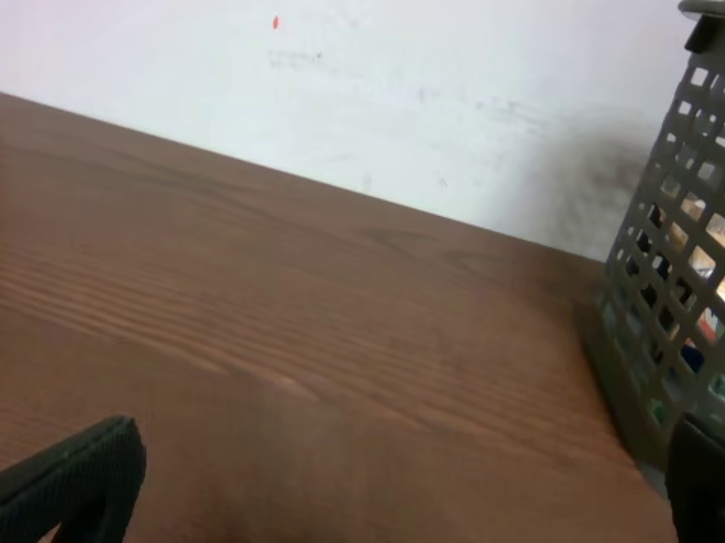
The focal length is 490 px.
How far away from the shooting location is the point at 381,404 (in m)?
0.330

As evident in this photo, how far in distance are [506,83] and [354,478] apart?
0.445m

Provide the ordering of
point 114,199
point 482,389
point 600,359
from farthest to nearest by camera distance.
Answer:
point 114,199, point 600,359, point 482,389

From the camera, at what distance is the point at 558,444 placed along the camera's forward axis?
0.336m

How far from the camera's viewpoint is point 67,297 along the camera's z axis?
1.140ft

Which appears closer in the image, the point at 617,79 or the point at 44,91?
the point at 617,79

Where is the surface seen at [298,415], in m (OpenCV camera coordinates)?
(-0.040, 0.090, 0.306)

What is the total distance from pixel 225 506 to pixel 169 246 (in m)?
0.248

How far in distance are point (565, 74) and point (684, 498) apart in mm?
531

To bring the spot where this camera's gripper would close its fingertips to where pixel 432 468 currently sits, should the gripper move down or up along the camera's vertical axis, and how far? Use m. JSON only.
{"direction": "down", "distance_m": 0.086}

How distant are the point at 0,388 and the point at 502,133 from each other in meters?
0.514

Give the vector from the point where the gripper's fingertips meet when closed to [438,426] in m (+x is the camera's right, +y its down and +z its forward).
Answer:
(0.049, 0.069, 0.230)

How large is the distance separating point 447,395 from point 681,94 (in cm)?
28.2

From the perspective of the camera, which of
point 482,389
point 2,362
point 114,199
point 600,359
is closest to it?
point 2,362

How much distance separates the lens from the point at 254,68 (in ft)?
1.870

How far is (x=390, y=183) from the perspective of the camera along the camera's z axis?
24.18 inches

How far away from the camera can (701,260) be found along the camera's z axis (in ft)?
0.990

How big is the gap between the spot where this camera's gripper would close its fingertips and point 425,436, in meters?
0.235

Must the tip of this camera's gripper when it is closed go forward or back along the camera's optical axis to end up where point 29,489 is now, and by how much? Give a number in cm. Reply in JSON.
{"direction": "back", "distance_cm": 3.2}

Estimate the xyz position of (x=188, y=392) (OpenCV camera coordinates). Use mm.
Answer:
(-106, 74, 302)

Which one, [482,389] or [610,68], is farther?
[610,68]

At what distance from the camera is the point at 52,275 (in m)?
0.363

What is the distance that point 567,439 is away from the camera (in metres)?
0.341

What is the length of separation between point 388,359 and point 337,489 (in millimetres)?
118

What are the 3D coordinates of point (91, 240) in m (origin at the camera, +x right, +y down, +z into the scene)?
(-0.224, -0.026, 0.410)

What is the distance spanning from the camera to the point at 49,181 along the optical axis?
1.553 ft

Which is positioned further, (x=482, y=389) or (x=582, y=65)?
(x=582, y=65)
